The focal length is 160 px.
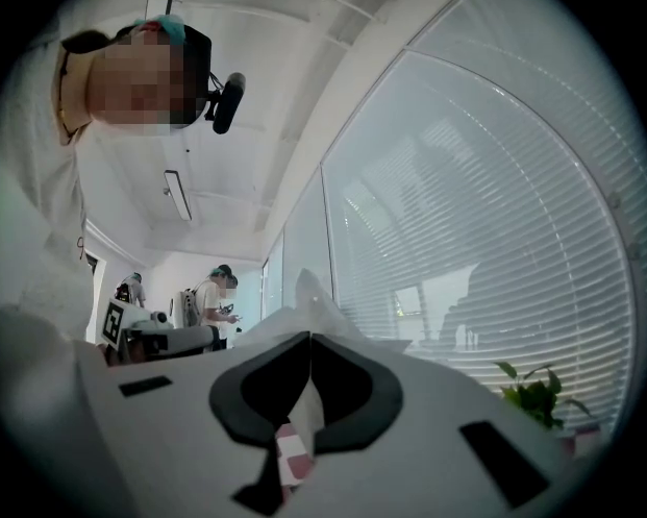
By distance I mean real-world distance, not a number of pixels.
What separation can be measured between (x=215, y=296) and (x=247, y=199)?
225.7 centimetres

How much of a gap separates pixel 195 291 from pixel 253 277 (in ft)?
7.630

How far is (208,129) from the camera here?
58.28 inches

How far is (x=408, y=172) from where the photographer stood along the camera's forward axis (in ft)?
1.776

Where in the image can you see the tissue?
(307, 300)

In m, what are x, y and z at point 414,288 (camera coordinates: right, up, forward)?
(0.315, -0.101, 0.505)

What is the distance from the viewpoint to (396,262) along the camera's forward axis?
0.583 meters

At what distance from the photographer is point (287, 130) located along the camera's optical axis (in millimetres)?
1817

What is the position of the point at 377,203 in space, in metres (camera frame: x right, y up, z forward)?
(0.252, 0.255, 0.690)

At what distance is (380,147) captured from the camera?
675 mm

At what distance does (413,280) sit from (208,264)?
409.6 centimetres

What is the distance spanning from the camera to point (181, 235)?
307.8cm

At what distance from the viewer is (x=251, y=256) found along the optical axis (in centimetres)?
380.2

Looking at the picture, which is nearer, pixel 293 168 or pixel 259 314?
pixel 293 168

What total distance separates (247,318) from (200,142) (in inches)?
139.54

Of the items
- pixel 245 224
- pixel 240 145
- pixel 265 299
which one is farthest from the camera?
pixel 245 224

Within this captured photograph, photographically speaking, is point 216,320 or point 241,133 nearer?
point 216,320

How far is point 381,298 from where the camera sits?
622 mm
